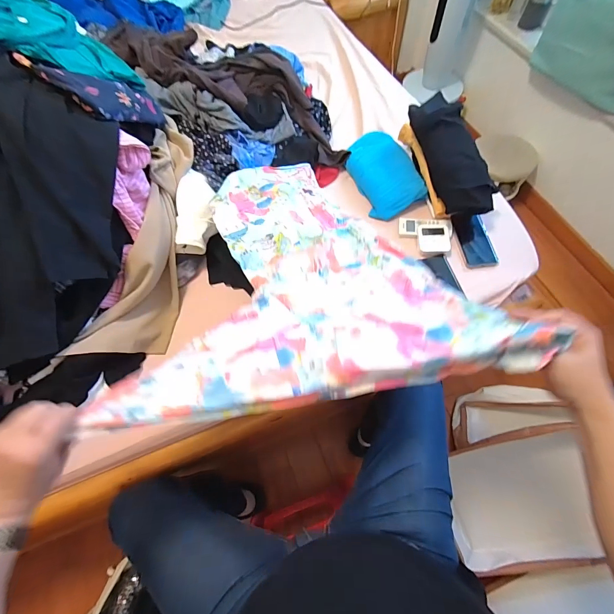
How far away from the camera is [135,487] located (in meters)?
0.61

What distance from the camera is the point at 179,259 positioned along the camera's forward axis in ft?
2.48

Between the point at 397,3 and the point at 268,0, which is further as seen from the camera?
the point at 397,3

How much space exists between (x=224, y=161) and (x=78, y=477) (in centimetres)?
76.5

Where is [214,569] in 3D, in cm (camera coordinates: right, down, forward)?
(-15.7, 44.2, 52.3)

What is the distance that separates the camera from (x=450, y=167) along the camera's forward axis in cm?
73.4

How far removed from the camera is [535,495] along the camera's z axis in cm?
87.7

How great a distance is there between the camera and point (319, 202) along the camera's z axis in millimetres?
758

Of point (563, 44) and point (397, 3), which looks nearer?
point (563, 44)

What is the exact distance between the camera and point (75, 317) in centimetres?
63.1

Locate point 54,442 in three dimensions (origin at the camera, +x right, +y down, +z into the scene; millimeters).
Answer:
(-286, 153, 352)

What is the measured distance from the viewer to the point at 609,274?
117.1 centimetres

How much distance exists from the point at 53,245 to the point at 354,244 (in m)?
0.55

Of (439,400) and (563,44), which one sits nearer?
(439,400)

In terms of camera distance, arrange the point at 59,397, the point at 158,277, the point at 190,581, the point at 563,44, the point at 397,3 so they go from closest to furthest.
1. the point at 190,581
2. the point at 59,397
3. the point at 158,277
4. the point at 563,44
5. the point at 397,3

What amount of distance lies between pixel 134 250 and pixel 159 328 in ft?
0.59

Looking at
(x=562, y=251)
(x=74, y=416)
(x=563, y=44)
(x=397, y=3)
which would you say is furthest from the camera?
(x=397, y=3)

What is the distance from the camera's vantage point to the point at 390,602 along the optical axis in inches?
12.64

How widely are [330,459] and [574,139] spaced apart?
1578mm

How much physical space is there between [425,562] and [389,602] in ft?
0.27

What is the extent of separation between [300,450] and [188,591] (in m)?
0.58

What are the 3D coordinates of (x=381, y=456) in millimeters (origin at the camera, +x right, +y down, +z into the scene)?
(145, 292, 607)

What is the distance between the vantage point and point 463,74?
1472mm
